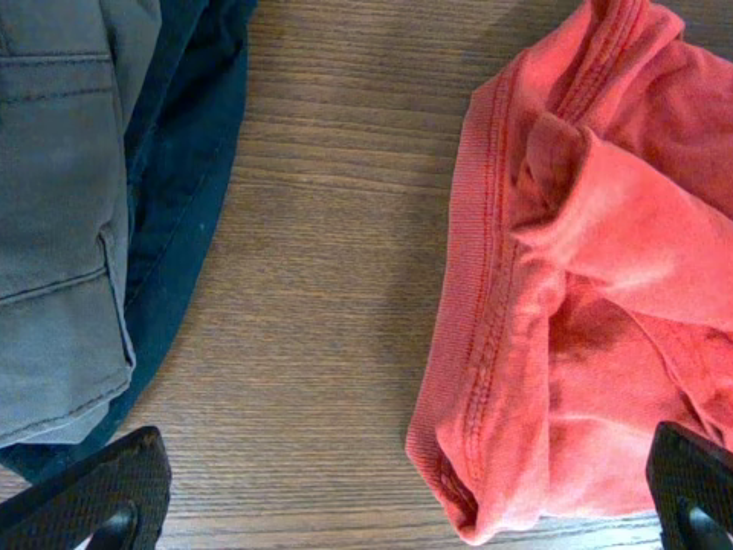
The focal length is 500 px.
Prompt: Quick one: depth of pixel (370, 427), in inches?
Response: 9

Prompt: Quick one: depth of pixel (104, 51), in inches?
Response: 6

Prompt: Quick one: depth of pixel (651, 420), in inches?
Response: 7

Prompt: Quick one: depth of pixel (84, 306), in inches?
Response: 6

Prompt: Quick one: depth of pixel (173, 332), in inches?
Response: 8

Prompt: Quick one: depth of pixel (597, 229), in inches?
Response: 6

